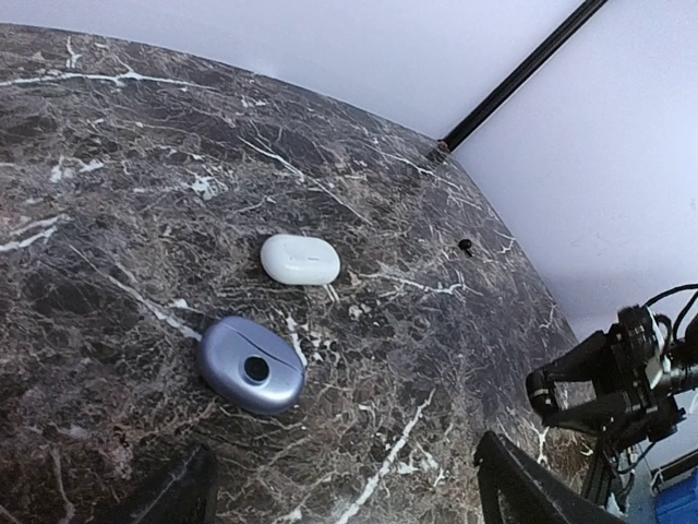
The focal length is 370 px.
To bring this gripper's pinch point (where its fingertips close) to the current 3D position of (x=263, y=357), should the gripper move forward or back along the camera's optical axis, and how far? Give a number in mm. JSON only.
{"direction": "forward", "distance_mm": 102}

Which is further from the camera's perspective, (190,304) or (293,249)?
(293,249)

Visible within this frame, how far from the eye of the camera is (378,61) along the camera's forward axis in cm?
60.4

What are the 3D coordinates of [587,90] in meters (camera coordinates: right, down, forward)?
(0.584, -0.409, 0.685)

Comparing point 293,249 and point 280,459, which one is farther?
point 293,249

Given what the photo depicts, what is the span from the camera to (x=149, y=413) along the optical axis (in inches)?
6.39

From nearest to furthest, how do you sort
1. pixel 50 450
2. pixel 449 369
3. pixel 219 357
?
pixel 50 450 → pixel 219 357 → pixel 449 369

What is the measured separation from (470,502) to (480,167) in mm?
830

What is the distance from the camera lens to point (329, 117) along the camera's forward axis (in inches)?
20.70

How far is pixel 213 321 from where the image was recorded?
0.219 m

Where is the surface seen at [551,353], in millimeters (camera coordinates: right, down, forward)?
(344, 145, 532)

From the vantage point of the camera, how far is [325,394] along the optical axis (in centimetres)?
23.8

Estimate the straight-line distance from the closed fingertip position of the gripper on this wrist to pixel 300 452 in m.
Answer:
0.125

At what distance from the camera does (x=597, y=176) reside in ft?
2.289

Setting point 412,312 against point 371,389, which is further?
point 412,312

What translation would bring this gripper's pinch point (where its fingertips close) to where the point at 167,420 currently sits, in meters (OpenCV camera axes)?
(-0.090, 0.026, 0.073)

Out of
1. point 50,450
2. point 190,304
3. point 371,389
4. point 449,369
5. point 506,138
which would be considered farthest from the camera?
point 506,138

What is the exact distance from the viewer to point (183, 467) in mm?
75

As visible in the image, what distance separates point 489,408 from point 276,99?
1.464ft

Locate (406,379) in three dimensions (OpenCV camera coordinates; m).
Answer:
(0.054, 0.095, 0.294)

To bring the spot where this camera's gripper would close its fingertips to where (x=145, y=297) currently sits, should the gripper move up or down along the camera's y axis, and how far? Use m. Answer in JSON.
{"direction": "up", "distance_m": 0.034}

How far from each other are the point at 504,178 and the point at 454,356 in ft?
2.164

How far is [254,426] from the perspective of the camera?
7.65 inches

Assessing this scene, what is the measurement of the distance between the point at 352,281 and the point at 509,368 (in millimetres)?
242

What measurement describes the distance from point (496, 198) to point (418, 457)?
0.777m

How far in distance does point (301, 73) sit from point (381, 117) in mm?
193

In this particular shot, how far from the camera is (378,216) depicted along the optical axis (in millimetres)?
428
